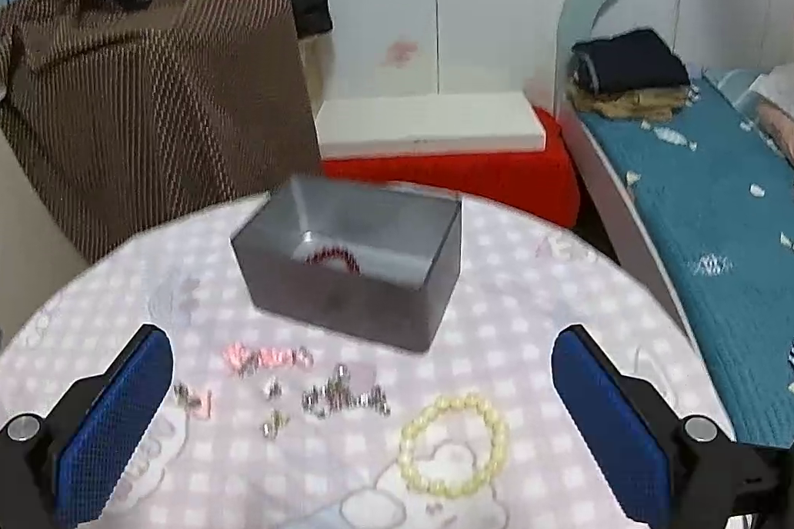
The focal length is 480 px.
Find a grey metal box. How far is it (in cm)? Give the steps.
Location: (402, 239)
Opposite edges: (327, 328), (363, 183)
Size in the image = √((363 - 327)² + (328 - 183)²) = 149 px
Actual size ≈ 11.4 cm
Depth = focal length · actual size / size in the image = 480 · 11.4 / 149 = 36.7 cm
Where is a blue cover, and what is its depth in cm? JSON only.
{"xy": [765, 271], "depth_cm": 62.4}
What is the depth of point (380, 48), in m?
1.407
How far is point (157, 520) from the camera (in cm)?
21.4
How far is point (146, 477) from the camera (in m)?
0.240
